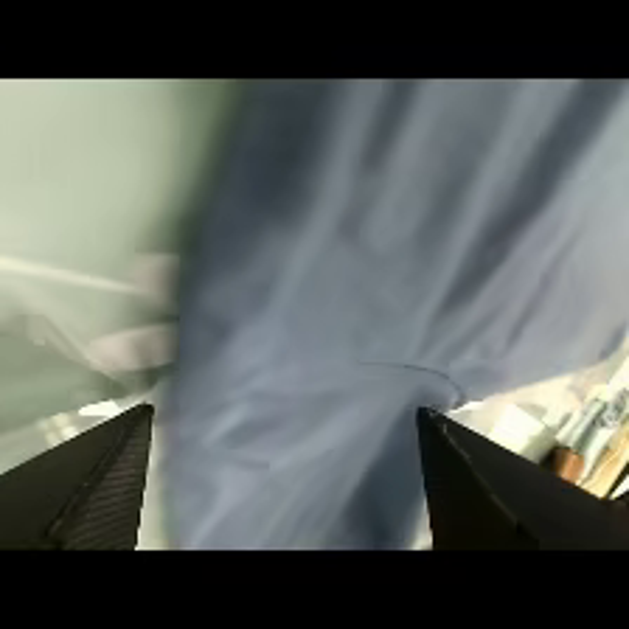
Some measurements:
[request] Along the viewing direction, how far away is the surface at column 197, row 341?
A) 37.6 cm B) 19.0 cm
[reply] B)
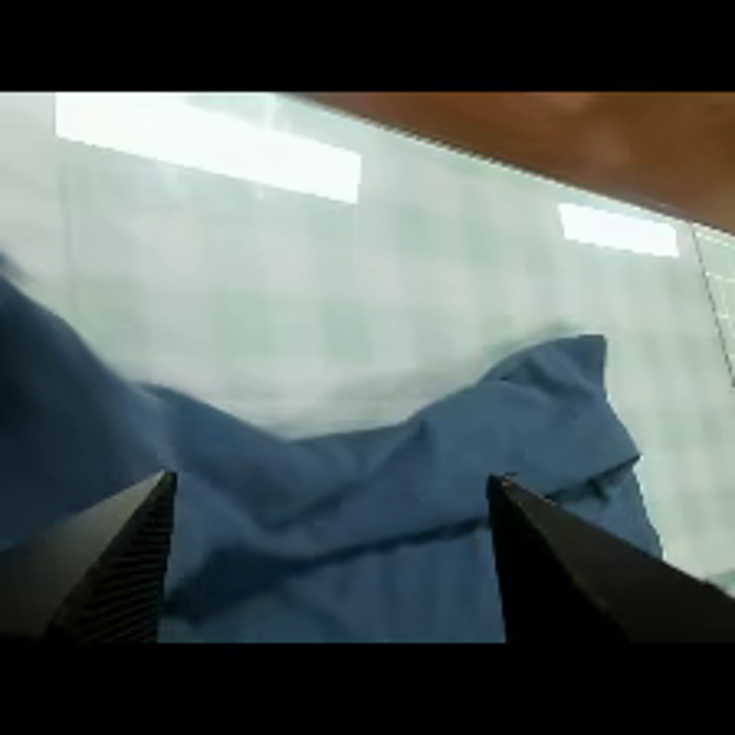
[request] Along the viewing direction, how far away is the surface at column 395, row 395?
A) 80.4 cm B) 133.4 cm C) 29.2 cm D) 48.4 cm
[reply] D)
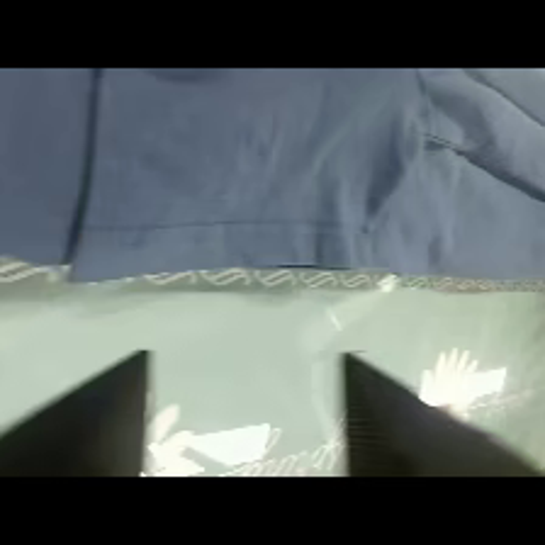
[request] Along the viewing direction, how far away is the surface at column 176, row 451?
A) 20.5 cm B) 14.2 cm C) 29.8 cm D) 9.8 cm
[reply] C)
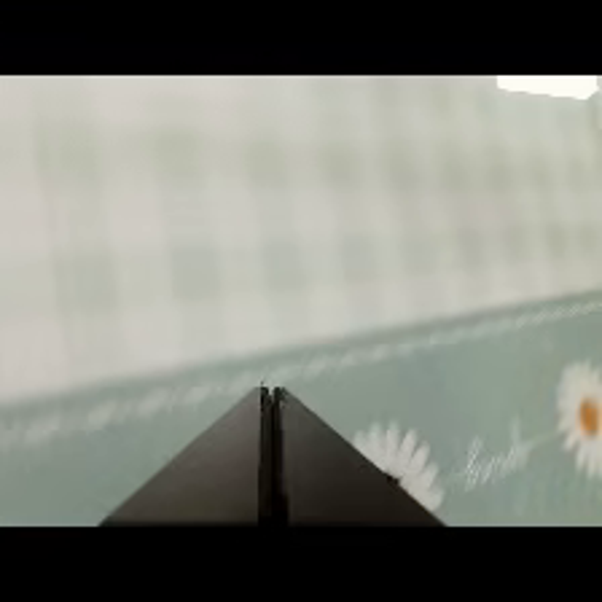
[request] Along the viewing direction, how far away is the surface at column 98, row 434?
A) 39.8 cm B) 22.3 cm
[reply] A)
